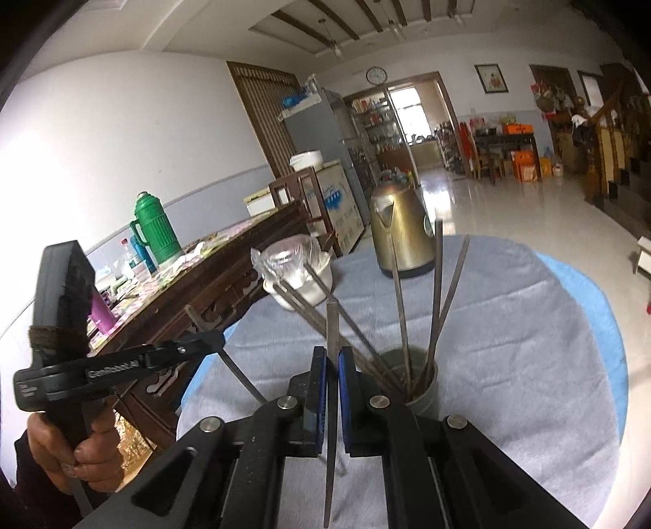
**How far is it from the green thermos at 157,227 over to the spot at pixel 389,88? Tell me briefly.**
438.8 cm

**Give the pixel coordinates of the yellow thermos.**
I can't find the yellow thermos in this picture.

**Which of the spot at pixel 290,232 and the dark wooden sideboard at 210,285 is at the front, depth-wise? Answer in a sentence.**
The closer one is the dark wooden sideboard at 210,285.

